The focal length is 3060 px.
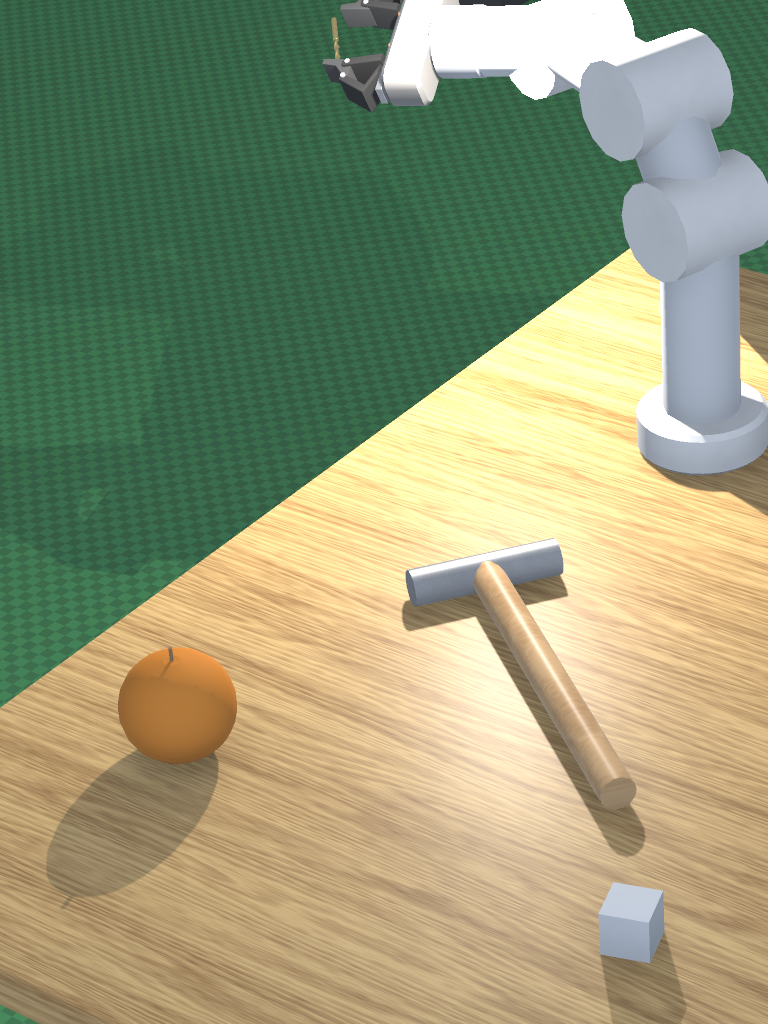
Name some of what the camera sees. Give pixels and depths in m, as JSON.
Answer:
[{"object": "cube", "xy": [631, 922], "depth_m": 1.820}]

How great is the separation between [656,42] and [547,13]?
0.879 feet

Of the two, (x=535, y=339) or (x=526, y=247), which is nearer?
(x=535, y=339)

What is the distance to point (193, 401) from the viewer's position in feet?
12.231

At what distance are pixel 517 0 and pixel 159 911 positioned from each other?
9.823ft

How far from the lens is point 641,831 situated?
6.367 feet

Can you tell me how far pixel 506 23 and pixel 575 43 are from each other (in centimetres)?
13.9

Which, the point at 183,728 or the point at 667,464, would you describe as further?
the point at 667,464

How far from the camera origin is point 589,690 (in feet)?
6.811

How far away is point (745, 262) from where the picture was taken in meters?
3.934

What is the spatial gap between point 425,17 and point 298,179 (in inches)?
67.18

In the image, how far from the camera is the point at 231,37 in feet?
15.379

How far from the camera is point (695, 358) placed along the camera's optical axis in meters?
2.270

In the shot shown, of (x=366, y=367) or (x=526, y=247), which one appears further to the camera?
(x=526, y=247)

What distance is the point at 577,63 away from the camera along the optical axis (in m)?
2.350

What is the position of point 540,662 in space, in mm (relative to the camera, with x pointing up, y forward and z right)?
(-102, 2065, 106)

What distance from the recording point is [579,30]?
2.391 metres

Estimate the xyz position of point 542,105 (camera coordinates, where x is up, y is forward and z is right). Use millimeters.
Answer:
(583, 4392, 227)
